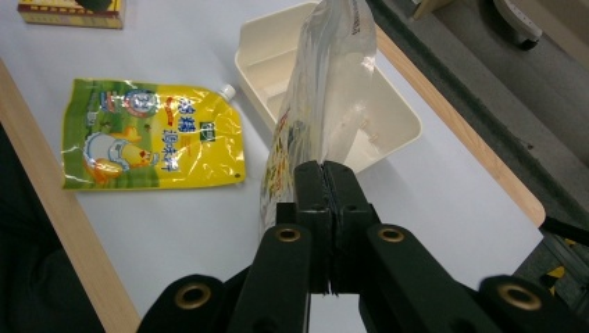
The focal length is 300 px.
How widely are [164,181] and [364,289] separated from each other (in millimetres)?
326

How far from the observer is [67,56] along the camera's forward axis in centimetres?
40.4

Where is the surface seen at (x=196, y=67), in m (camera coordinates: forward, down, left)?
(0.436, -0.145, 0.140)

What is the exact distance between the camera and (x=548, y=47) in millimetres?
1607

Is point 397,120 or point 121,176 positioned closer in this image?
point 121,176

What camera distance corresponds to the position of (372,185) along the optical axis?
418mm

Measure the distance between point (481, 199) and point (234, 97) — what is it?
391mm

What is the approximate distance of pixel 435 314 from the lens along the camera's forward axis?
0.049m

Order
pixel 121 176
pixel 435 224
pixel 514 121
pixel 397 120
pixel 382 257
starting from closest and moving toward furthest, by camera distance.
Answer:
pixel 382 257, pixel 121 176, pixel 397 120, pixel 435 224, pixel 514 121

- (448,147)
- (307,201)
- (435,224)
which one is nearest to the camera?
(307,201)

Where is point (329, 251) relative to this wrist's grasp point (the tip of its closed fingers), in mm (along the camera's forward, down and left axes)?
(-29, 15, -1)

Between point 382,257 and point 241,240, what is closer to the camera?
point 382,257

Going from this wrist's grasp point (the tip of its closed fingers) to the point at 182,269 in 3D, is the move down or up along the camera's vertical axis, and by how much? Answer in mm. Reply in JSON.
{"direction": "down", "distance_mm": 105}

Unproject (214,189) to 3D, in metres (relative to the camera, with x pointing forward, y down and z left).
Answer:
(0.373, 0.027, 0.097)

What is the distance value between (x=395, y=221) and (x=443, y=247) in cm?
7.4

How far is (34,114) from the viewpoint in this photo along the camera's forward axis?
0.367 meters

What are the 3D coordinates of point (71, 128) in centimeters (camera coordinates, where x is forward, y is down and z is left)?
(33.6, -4.4, 24.9)

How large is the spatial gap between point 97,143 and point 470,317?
387mm

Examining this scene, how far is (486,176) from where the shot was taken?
0.460 meters

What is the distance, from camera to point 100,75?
40.3 cm

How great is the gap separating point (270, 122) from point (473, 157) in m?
0.325

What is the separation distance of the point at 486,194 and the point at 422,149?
0.116 meters

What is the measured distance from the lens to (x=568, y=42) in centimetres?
108.3

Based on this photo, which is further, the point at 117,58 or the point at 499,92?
the point at 499,92

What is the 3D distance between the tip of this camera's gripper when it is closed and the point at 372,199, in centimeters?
31.5

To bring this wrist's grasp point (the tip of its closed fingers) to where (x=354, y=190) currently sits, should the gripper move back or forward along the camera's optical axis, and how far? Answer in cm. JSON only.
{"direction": "back", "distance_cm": 2.2}

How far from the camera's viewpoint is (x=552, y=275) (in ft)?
3.721
